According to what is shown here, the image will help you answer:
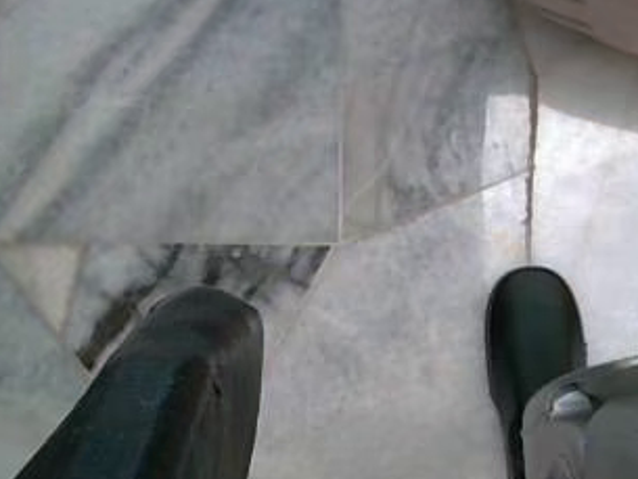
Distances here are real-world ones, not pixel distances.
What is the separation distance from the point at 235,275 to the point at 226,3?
0.703 ft

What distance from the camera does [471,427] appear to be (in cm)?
62.4

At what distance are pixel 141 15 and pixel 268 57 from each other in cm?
11.0

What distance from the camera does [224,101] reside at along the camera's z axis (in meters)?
0.676

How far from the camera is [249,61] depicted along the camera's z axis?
0.675m

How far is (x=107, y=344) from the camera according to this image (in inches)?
26.88

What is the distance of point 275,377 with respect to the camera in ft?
2.150

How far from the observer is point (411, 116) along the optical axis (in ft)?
2.125

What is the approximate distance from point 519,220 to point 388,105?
13.4 centimetres

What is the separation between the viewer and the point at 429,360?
63.3 centimetres

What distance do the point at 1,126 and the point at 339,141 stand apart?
278mm

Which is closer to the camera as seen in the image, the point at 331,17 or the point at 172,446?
the point at 172,446

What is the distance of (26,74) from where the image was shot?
711mm

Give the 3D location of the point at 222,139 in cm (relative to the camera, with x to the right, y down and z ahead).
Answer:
(-7.4, -7.8, 67.4)

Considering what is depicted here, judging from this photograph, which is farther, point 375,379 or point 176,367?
point 375,379

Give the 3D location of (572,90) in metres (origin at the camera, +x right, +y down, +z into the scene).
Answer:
(0.191, -0.112, 0.626)

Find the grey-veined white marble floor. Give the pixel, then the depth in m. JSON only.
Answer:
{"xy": [143, 7], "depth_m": 0.695}
